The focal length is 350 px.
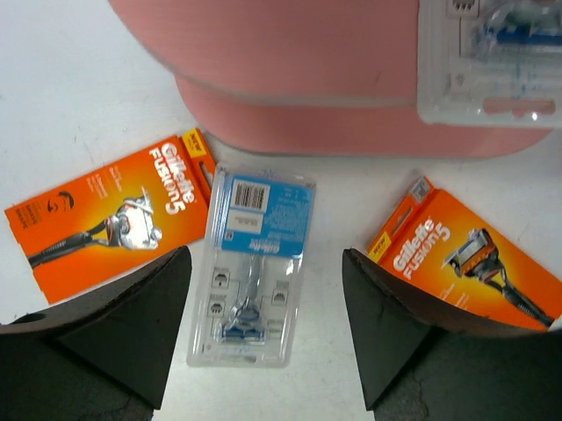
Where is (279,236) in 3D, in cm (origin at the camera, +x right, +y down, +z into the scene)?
(0.1, 2.0, 32.2)

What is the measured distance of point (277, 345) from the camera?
35.4 centimetres

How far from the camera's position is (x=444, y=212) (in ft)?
1.107

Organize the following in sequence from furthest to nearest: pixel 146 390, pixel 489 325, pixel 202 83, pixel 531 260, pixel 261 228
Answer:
pixel 531 260 > pixel 261 228 > pixel 202 83 > pixel 146 390 > pixel 489 325

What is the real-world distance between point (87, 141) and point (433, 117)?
0.324 m

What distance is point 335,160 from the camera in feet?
1.168

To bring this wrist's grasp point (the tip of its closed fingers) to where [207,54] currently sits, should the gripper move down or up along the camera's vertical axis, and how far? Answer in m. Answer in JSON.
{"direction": "up", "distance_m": 0.091}

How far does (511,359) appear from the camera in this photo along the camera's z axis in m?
0.046

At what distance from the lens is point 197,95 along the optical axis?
321 mm

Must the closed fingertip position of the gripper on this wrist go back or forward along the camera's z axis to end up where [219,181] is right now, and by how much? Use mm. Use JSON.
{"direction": "forward", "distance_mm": 170}

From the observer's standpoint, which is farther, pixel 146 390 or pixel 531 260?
pixel 531 260

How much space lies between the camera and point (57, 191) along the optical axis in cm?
32.0

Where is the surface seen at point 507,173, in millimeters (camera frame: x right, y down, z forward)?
(244, -44, 365)

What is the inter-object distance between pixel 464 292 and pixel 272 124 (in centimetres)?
24.9

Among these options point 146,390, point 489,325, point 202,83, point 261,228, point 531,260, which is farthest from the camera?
point 531,260

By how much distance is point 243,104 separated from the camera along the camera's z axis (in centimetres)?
32.4

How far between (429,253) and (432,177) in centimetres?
8.1

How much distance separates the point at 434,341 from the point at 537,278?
1.188ft

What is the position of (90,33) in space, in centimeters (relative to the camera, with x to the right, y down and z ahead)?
(-19.1, -18.3, 34.4)

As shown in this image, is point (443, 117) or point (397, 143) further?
point (397, 143)

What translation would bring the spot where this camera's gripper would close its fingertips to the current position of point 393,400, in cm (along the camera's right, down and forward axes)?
(3.4, 2.9, -6.4)

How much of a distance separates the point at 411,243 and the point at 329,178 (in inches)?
4.05

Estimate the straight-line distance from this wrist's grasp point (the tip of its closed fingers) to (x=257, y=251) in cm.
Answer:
17.0

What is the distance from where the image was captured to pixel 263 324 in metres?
0.349

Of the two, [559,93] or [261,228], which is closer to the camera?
[559,93]

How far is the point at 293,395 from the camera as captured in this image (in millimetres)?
354

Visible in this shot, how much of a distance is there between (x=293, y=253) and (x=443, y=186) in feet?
0.575
